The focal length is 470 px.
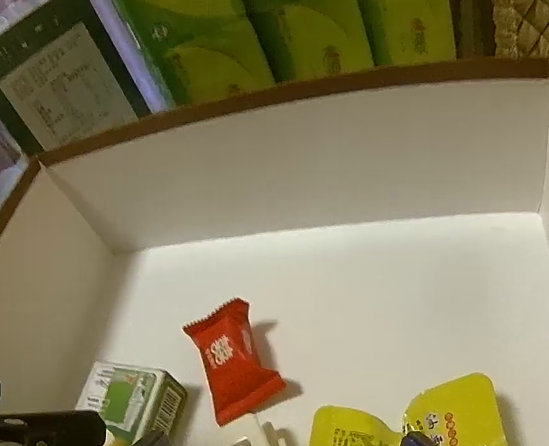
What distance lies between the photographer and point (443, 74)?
9.26 inches

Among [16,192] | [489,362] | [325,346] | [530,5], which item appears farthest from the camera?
[530,5]

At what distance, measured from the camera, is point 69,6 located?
368mm

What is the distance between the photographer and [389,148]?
10.92 inches

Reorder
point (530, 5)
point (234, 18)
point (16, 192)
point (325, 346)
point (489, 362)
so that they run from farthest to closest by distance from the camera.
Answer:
point (530, 5)
point (234, 18)
point (16, 192)
point (325, 346)
point (489, 362)

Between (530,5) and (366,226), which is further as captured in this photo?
(530,5)

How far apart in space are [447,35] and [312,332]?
28.6 centimetres

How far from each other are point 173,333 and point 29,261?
11.5 cm

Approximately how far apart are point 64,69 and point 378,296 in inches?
13.02

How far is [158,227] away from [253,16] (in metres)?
0.175

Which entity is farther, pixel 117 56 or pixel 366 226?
pixel 117 56

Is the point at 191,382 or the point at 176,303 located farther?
the point at 176,303

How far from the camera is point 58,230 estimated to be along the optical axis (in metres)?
0.335

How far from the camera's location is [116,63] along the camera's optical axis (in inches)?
16.64

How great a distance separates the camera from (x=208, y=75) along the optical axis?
0.354 meters

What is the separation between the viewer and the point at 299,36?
0.352 metres

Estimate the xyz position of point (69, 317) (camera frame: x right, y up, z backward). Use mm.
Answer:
(-154, -65, -331)

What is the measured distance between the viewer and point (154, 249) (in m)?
0.381

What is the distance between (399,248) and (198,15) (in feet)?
0.710

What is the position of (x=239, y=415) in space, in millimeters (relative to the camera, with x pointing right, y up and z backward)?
(-20, -106, -251)

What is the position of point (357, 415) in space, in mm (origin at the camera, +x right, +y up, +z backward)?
(43, -98, -229)

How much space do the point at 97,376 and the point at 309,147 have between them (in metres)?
0.189

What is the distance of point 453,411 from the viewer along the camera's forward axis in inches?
7.53
